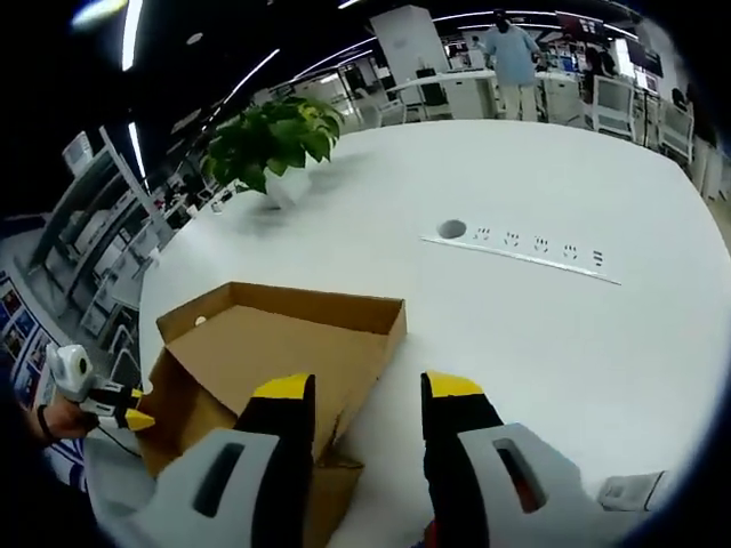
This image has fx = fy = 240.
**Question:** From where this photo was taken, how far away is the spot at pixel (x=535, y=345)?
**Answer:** It's about 17.7 centimeters away.

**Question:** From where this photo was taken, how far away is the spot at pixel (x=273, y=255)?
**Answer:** It's about 45.4 centimeters away.

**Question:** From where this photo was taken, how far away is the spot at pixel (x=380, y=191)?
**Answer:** It's about 46.6 centimeters away.

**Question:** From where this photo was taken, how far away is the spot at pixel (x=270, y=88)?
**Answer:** It's about 433.4 centimeters away.

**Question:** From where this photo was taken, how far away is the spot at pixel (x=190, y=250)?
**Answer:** It's about 77.2 centimeters away.

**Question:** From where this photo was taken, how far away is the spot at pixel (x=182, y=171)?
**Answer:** It's about 413.9 centimeters away.

